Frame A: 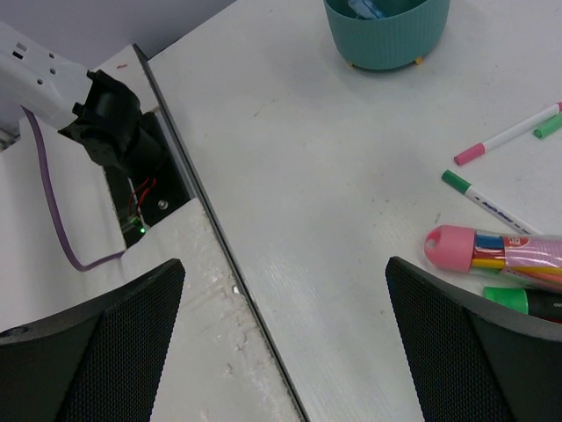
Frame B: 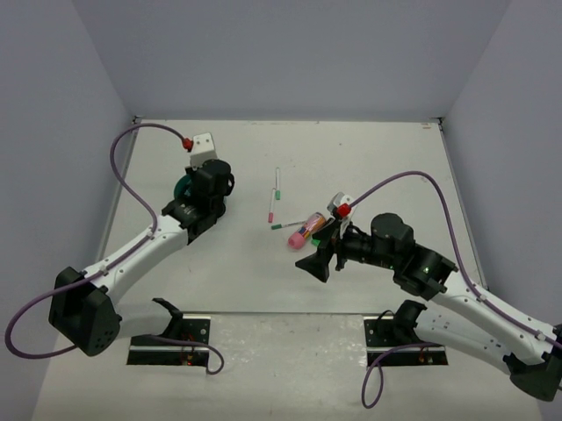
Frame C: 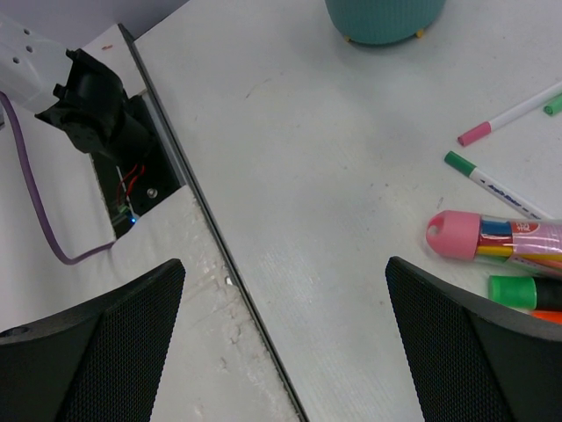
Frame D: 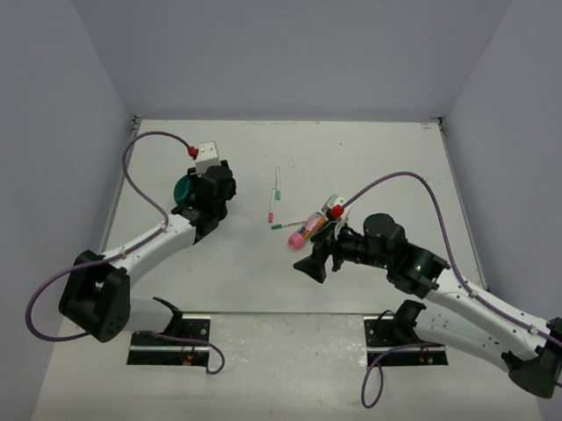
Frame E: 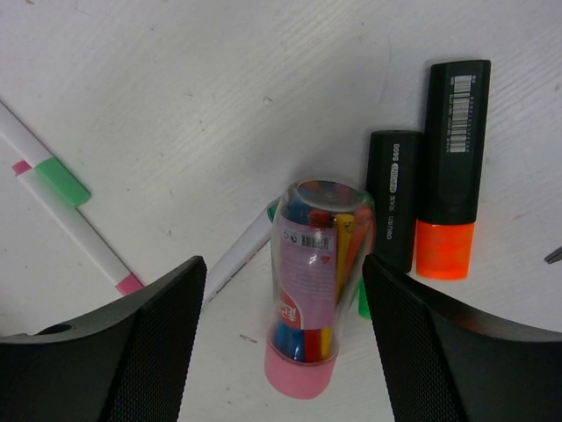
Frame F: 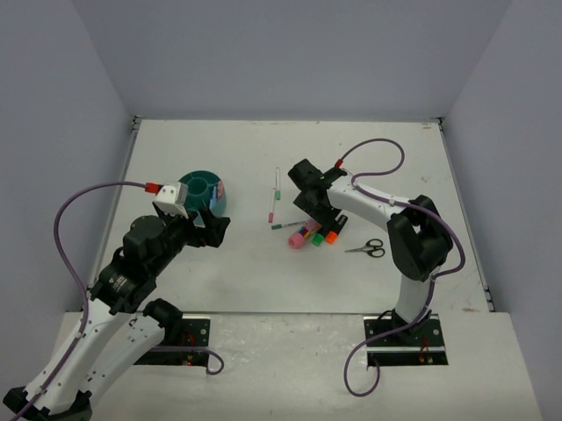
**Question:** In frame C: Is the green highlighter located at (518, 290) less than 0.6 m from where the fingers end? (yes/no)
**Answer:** yes

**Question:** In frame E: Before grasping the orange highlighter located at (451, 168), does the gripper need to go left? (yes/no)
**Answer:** no

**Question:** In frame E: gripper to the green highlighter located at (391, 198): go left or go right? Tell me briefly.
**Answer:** Right, judging by the image.

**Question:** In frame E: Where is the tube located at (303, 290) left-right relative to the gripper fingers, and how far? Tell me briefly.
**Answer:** Roughly 0.009 m to the right.

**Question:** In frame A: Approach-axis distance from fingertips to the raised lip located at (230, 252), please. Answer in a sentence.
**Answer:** I'd say 0.156 m.

